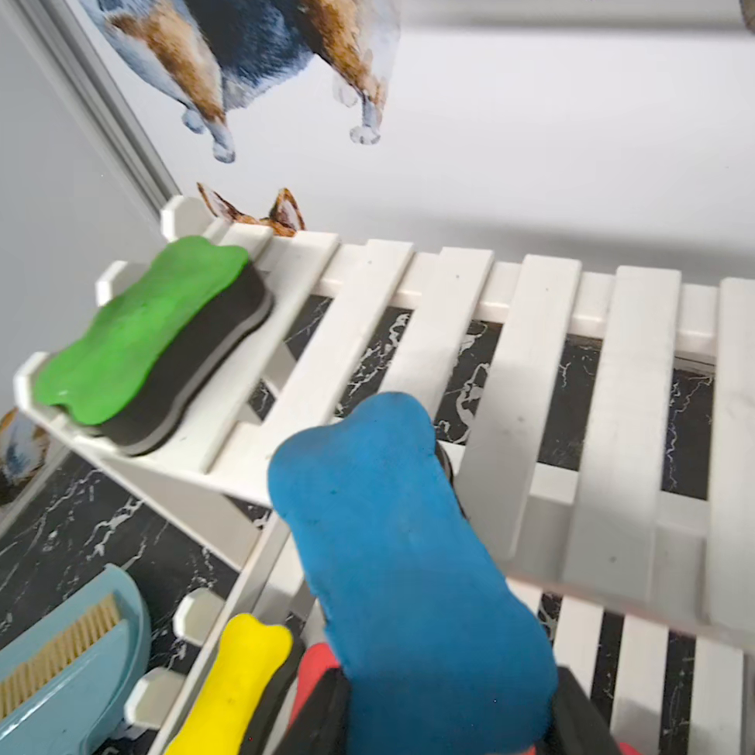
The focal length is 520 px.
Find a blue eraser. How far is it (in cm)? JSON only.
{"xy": [437, 642], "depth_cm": 9.1}
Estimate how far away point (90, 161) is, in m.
0.564
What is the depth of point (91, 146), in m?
0.562
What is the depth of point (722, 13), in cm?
30.4
